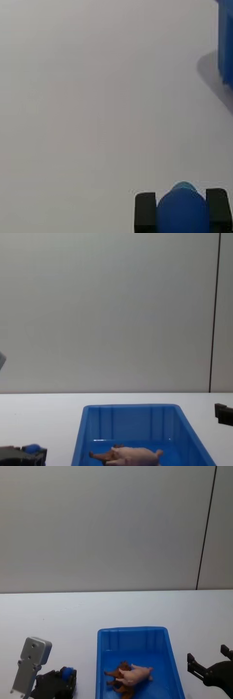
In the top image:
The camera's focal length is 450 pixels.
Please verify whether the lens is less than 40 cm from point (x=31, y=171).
Yes.
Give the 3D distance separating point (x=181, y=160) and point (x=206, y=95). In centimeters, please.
About 4.7 cm.
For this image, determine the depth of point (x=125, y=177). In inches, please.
About 8.9 in.
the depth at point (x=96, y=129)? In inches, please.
About 9.7 in.
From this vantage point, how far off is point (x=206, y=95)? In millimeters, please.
About 256 mm.
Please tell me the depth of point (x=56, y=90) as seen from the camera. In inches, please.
About 10.4 in.
